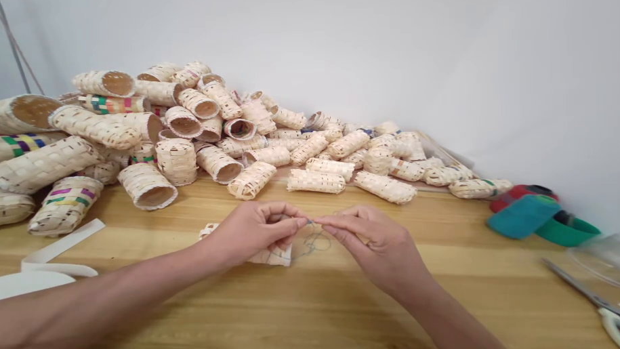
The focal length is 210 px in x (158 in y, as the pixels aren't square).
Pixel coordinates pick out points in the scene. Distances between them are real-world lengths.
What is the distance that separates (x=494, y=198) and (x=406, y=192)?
0.26 metres

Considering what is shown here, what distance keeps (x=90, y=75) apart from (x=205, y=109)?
0.685ft

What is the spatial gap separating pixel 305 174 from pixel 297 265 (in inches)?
8.07

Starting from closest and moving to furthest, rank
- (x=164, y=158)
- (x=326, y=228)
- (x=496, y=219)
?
(x=326, y=228)
(x=164, y=158)
(x=496, y=219)

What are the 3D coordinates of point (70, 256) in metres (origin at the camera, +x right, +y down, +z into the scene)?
(-0.291, 0.132, 0.237)

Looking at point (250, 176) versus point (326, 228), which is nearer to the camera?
point (326, 228)

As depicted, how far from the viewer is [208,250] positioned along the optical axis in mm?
193

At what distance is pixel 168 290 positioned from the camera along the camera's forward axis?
0.18m

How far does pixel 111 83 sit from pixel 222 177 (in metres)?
0.34

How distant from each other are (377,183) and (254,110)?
35.2 centimetres

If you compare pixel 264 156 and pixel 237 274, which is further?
pixel 264 156

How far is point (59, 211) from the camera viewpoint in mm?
237

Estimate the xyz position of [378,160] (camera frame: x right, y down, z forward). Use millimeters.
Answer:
(147, -45, 498)

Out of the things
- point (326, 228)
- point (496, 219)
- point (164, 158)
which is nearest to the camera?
point (326, 228)

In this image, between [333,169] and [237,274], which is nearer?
[237,274]

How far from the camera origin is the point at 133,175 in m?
0.31

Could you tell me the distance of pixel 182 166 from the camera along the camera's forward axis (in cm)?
36.0

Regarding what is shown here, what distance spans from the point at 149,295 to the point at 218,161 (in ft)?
0.91

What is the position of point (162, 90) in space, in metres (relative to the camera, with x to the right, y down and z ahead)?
(-0.314, -0.238, 0.392)

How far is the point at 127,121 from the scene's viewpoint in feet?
1.11

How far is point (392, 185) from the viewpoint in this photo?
0.47 m

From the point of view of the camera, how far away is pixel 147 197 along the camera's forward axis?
1.117 feet

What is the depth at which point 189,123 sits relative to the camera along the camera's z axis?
1.469 feet
